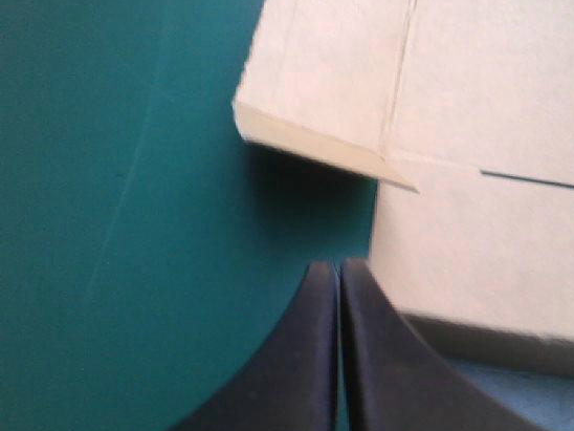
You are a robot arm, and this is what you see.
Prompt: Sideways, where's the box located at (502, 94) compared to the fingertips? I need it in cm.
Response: 11.1 cm to the right.

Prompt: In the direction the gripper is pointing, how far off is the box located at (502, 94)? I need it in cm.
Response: 22.7 cm in the pointing direction.

